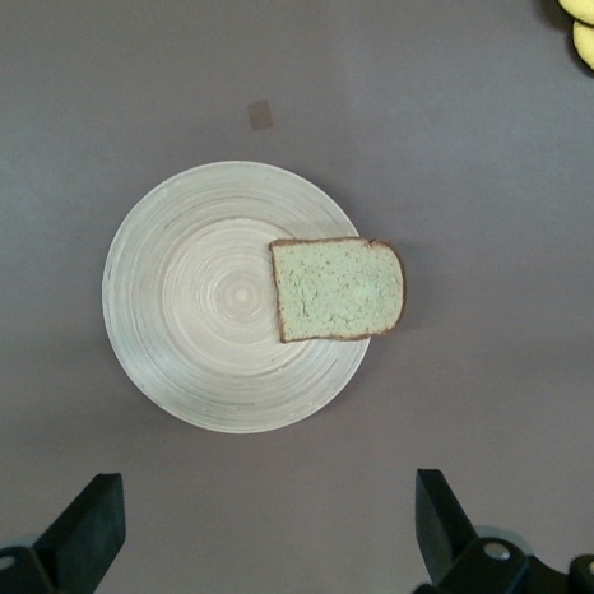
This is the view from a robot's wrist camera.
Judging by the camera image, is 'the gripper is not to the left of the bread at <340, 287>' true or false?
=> false
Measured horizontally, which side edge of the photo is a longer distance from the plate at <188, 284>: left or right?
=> right
